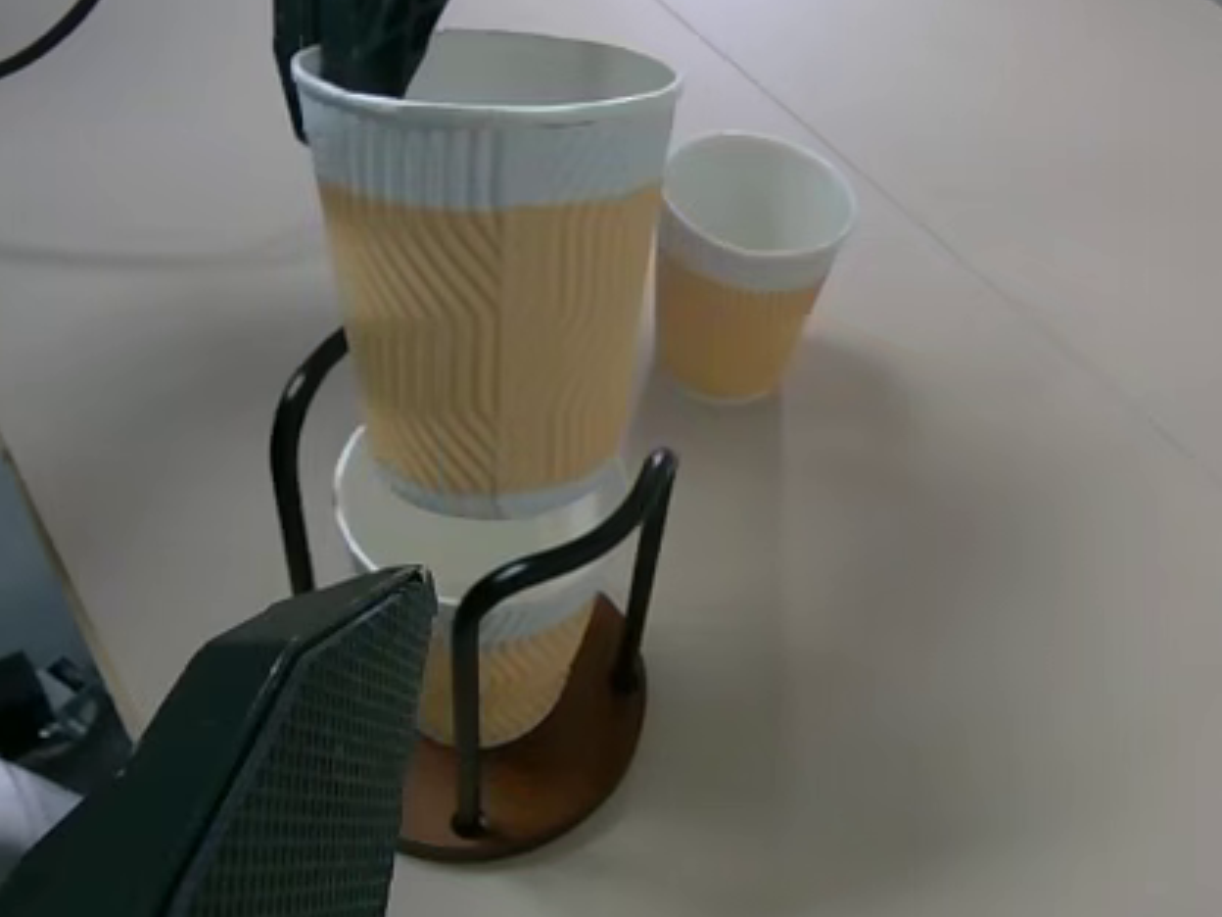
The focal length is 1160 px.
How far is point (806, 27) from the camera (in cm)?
64.8
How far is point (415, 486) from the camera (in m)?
0.25
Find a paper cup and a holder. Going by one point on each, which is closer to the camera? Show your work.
Paper cup: at (494, 195), depth ≈ 20.1 cm
Holder: at (474, 803), depth ≈ 30.7 cm
Compare the depths: 20.1 < 30.7
Closer: paper cup
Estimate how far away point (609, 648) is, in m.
0.36
